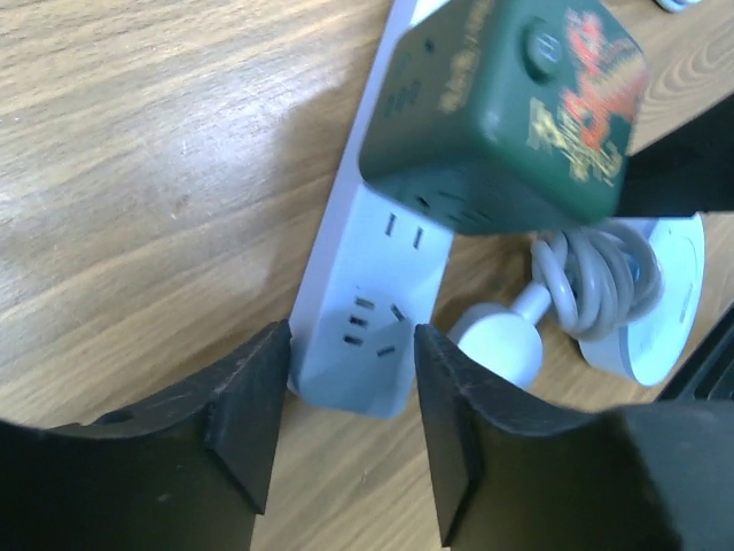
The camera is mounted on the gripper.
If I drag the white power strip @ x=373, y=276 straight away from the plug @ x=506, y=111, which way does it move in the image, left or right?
left

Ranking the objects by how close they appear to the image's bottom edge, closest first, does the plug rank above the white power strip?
no

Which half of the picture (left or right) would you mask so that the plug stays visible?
left

